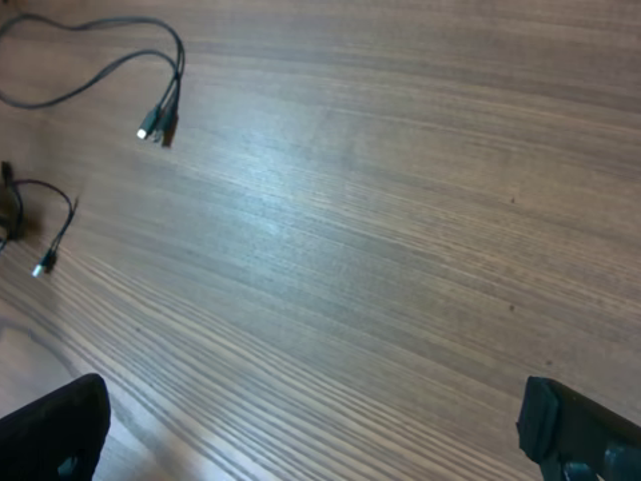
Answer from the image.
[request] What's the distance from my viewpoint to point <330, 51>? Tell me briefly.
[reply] Roughly 42.5cm.
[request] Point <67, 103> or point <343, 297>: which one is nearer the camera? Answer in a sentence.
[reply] It's point <343, 297>.
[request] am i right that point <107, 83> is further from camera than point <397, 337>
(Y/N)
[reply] Y
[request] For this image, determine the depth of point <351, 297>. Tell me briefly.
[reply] Around 36.9cm.
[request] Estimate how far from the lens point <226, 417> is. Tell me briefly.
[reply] About 38.5cm from the camera.
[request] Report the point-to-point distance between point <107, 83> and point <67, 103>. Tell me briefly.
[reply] 6.3cm or so.
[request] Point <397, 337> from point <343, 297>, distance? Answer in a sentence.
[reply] I get 5.6cm.
